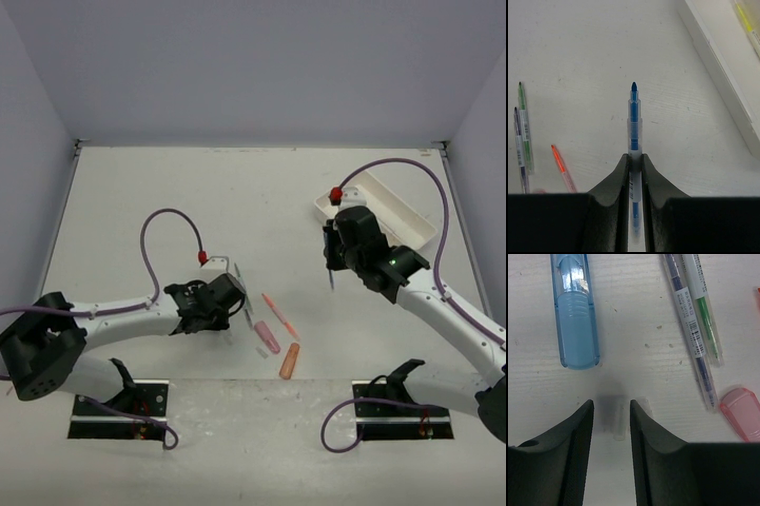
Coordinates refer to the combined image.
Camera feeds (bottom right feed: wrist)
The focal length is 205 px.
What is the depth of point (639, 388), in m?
0.159
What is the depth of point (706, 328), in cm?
14.4
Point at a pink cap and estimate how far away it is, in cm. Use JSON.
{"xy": [747, 414], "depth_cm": 16.3}
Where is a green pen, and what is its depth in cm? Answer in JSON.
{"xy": [705, 311], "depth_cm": 14.0}
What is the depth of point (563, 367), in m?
0.151
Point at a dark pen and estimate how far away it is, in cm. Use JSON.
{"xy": [692, 328], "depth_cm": 14.2}
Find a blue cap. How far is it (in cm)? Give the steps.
Pixel: (575, 317)
Endpoints: (555, 313), (594, 308)
Size in pixels = √((594 − 555)² + (313 − 308)²) = 39 px
Real size ≈ 2.5 cm
Distance = focal length × real size ÷ size in pixels = 205 × 2.5 ÷ 39 = 13.1 cm
